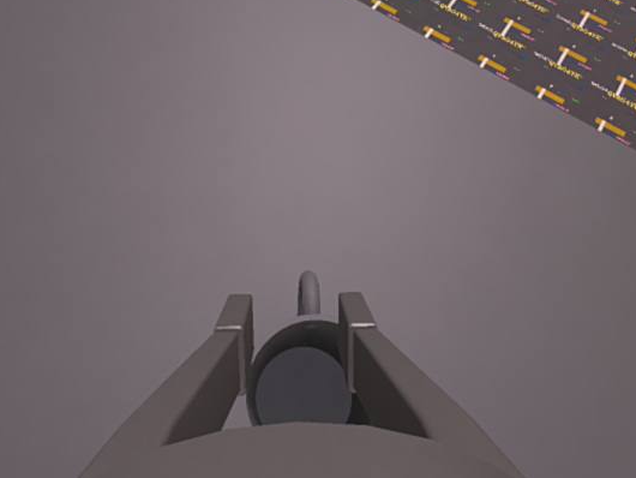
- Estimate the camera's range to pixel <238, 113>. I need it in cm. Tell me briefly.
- Approximately 40.3 cm.
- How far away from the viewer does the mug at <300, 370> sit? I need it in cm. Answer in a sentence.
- The camera is 32.4 cm from the mug at <300, 370>.
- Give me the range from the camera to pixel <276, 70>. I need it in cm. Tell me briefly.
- Depth: 42.4 cm.
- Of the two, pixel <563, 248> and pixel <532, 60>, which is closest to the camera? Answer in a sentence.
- I'd say pixel <563, 248>.
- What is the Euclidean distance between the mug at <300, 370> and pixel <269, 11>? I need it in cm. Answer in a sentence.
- It comes to 35.6 cm.
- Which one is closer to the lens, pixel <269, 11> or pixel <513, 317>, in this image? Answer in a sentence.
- That's pixel <513, 317>.
